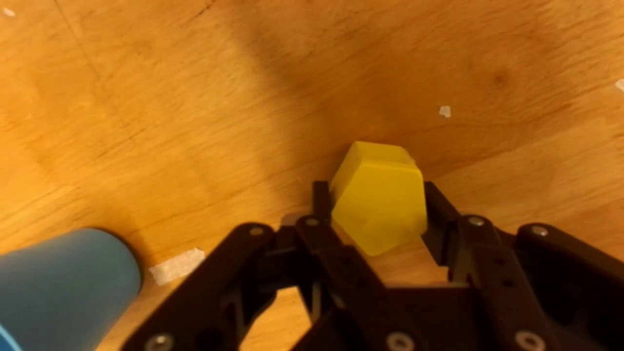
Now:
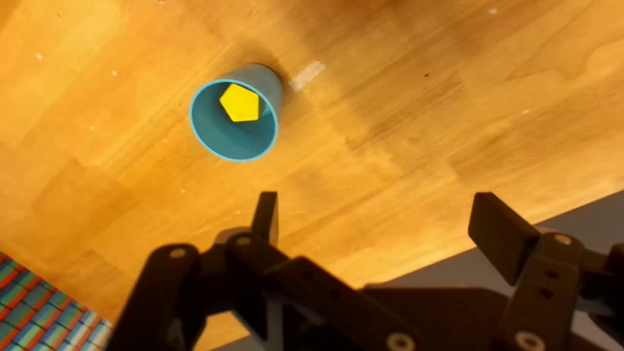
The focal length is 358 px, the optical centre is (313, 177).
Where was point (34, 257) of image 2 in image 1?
out of view
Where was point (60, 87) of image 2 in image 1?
out of view
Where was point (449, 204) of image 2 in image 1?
out of view
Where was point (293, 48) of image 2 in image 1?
[165, 220]
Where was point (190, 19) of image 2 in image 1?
[11, 136]
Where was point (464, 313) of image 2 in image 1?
on the gripper
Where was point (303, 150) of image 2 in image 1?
out of view
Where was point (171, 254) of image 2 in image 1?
on the gripper
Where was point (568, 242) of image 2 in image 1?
on the gripper
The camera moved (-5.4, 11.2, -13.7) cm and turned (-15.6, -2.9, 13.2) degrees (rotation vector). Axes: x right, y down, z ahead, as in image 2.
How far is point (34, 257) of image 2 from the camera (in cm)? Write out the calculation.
In image 1: out of view, so can't triangulate
Depth ≈ 58.0 cm
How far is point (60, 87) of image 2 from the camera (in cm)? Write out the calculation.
In image 1: out of view, so can't triangulate
Depth ≈ 40.3 cm
